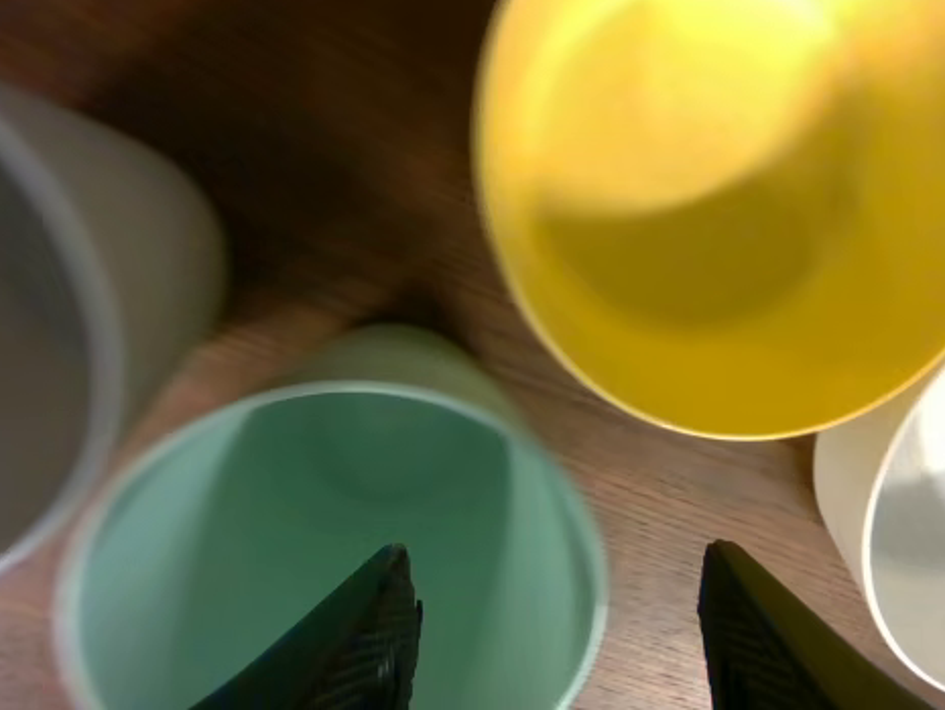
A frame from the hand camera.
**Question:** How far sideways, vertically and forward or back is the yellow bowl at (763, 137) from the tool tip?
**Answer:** Right: 0.053 metres, up: 0.045 metres, forward: 0.111 metres.

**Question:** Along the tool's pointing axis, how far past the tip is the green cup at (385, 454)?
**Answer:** 0.076 metres.

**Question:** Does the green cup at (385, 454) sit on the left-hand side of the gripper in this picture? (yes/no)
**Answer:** Yes.

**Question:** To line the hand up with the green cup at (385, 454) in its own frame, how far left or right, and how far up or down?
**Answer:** Left: 0.048 metres, down: 0.033 metres.

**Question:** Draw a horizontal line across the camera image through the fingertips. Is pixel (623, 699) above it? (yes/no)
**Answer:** No.

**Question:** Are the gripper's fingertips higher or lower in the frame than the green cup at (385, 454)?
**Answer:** Lower.

